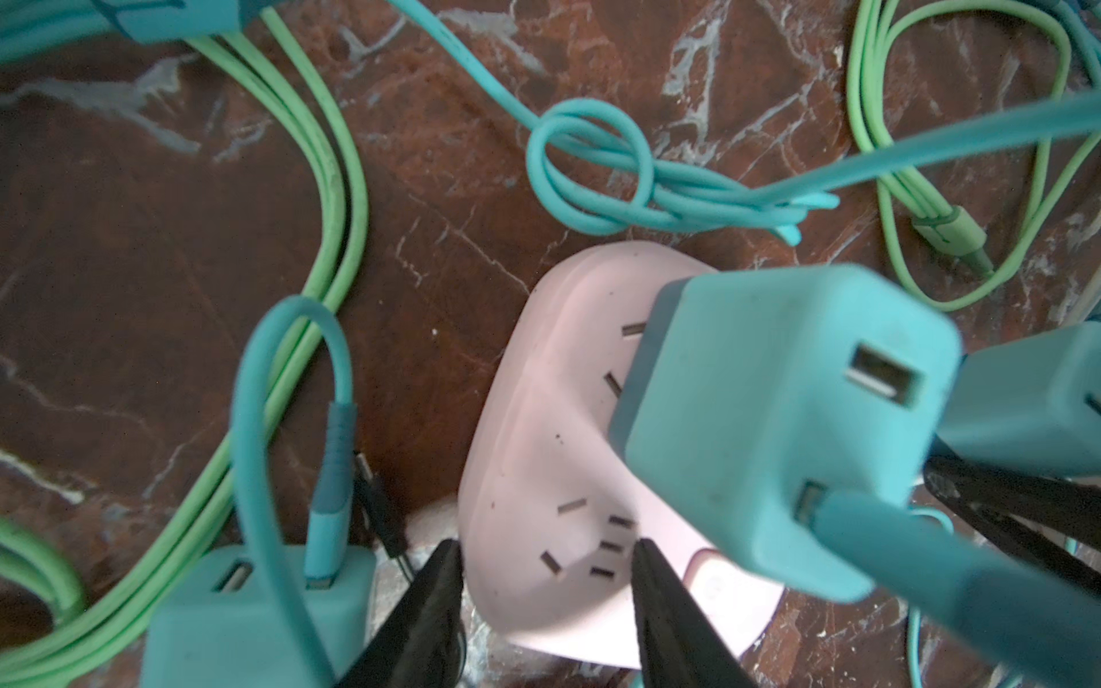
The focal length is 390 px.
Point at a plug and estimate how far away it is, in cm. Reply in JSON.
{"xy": [789, 383], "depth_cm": 4.8}
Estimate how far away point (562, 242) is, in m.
0.116
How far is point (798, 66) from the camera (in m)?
0.133
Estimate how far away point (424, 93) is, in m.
0.102
